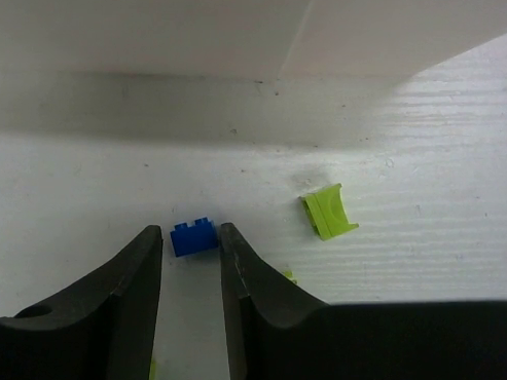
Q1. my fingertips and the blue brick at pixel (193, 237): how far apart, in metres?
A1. 0.004 m

